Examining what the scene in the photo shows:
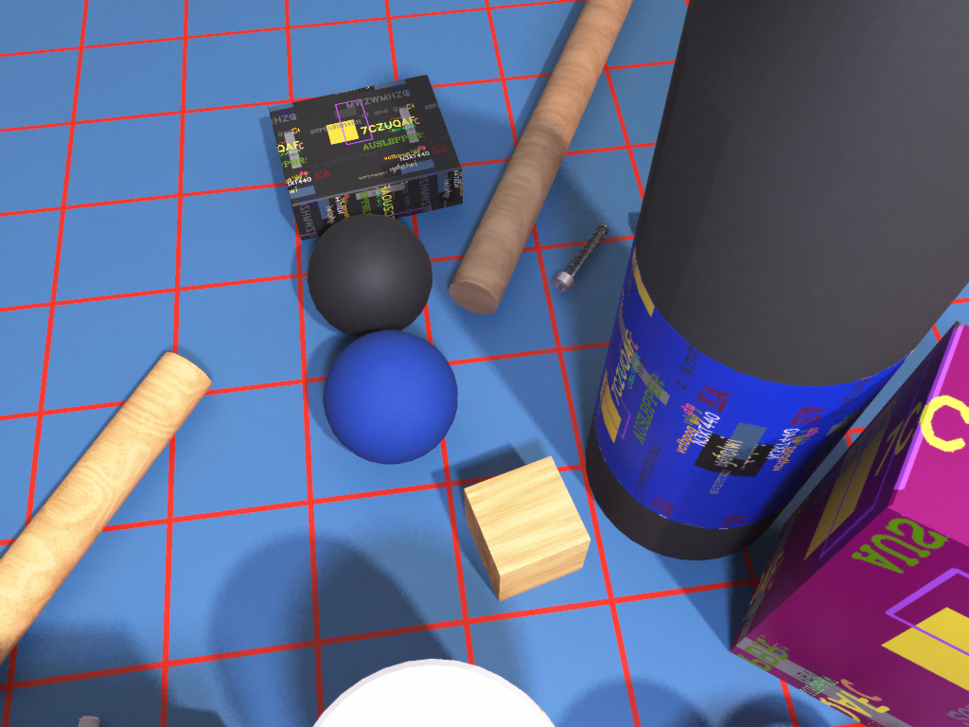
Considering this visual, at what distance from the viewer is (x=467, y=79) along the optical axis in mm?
516

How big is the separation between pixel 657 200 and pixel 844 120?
2.63 inches

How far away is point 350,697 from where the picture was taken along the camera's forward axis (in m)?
0.220

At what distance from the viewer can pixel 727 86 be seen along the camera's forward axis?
0.610 ft

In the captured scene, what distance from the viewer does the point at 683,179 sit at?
21.4cm

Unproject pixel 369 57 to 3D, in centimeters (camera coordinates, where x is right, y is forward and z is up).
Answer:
(-6.7, 52.5, 17.7)

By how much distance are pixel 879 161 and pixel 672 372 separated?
0.104 meters

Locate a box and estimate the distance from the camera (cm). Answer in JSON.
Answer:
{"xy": [366, 154], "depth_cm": 45.1}

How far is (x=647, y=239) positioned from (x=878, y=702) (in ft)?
0.637

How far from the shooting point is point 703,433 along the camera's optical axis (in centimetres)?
28.1

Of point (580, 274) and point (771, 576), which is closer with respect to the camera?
point (771, 576)

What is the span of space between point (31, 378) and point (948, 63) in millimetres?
396

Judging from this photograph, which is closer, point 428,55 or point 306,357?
point 306,357

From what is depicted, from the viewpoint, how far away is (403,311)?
39.9 cm

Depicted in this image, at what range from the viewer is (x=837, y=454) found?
402mm

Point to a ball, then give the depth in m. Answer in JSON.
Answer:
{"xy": [390, 397], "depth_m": 0.356}

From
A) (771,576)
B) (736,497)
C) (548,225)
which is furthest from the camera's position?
(548,225)

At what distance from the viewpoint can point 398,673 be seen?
223 millimetres

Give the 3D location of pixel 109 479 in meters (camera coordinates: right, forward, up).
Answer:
(-0.154, 0.372, -0.048)
